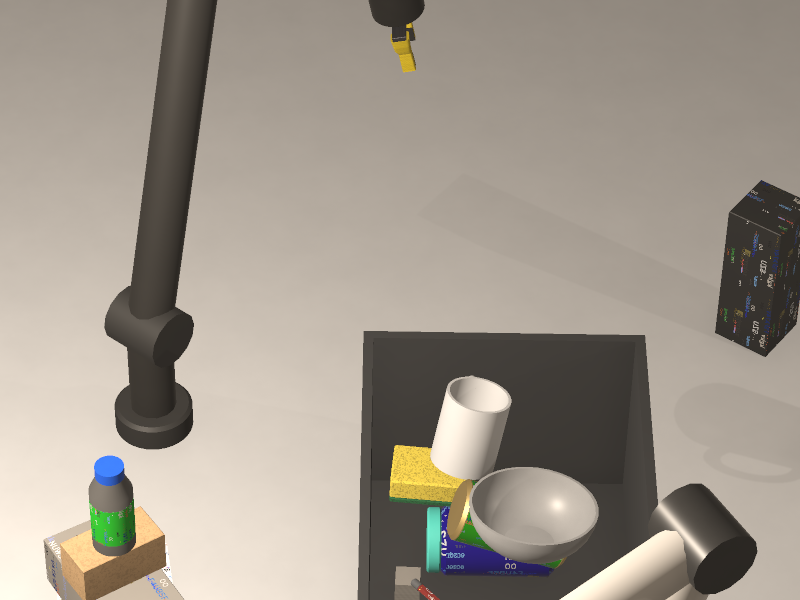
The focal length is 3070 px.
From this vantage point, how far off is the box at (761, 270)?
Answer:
About 348 centimeters
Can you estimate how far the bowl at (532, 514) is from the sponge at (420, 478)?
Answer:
About 15 centimeters
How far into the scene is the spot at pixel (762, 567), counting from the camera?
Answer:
About 332 centimeters
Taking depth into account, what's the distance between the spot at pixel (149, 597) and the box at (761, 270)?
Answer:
About 82 centimeters
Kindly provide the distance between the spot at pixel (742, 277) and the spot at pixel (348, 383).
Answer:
About 47 centimeters
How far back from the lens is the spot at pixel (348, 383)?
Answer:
About 352 centimeters
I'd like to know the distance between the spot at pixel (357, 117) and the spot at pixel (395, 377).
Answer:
About 66 centimeters
